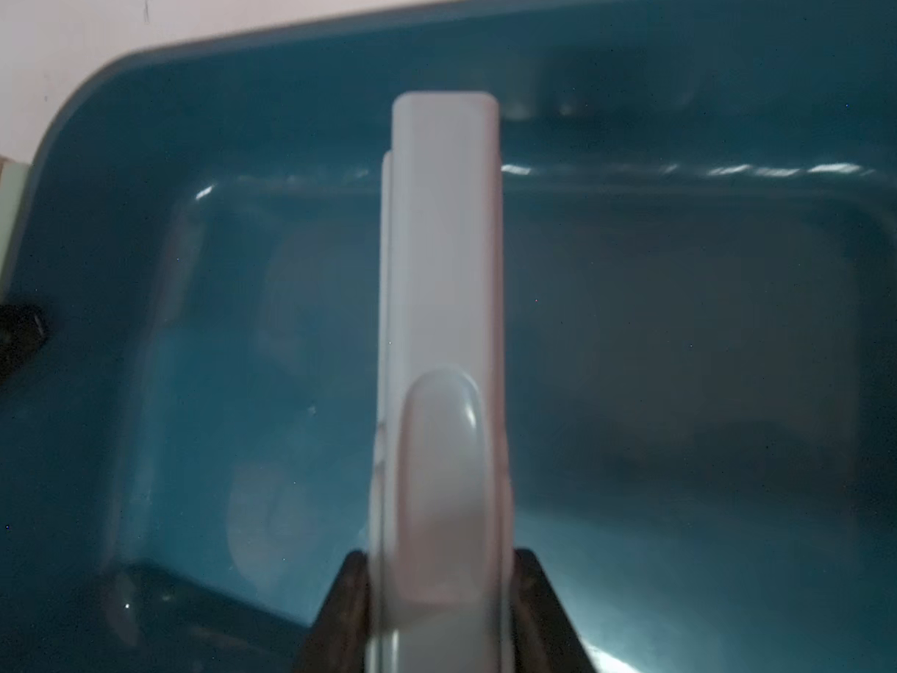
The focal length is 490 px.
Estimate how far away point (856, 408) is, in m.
0.160
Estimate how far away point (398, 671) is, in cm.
7.8
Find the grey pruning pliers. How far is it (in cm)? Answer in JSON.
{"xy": [440, 278], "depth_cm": 8.9}
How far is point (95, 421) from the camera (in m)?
0.224
